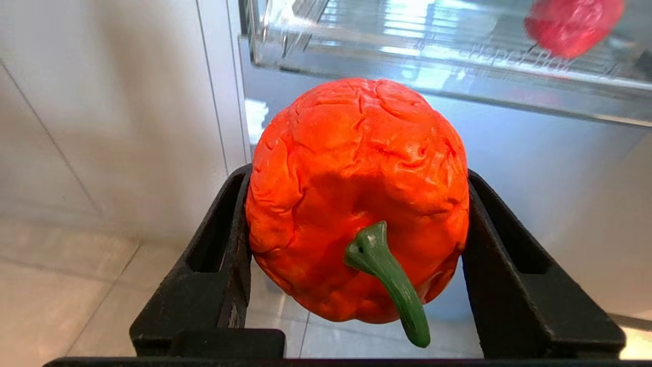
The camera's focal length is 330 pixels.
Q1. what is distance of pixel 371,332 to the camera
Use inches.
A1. About 37.2in

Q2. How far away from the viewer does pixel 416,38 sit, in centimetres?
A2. About 47.9cm

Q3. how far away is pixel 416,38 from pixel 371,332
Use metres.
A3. About 0.793m

